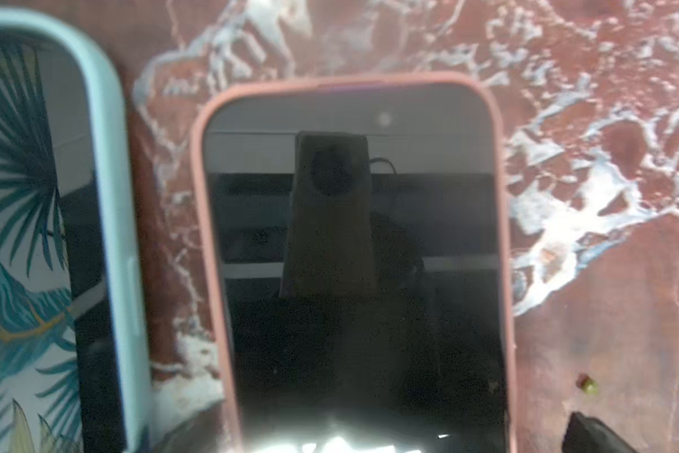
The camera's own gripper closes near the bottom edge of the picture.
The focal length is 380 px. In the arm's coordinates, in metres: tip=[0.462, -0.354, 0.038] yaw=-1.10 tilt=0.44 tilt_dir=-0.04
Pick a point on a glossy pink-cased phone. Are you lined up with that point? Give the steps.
Glossy pink-cased phone: at (303, 86)
Where the gripper would land: (378, 405)
Gap right in the picture ≈ -0.018 m
Gap up in the picture ≈ 0.081 m
Picture right, in the arm's axes = (cos(yaw), sin(yaw)) = (cos(-1.10), sin(-1.10)) = (0.454, -0.891)
Picture up, in the arm's axes = (-sin(yaw), cos(yaw)) = (0.891, 0.454)
Move = gap right * picture right + gap up * picture up = -0.018 * (0.454, -0.891) + 0.081 * (0.891, 0.454) = (0.064, 0.053) m
Goal = tip + move = (0.462, -0.354) + (0.064, 0.053) = (0.526, -0.301) m
Distance to move = sqrt(0.064^2 + 0.053^2) = 0.083 m
Lined up (within 0.02 m)? 0.083 >= 0.02, so no
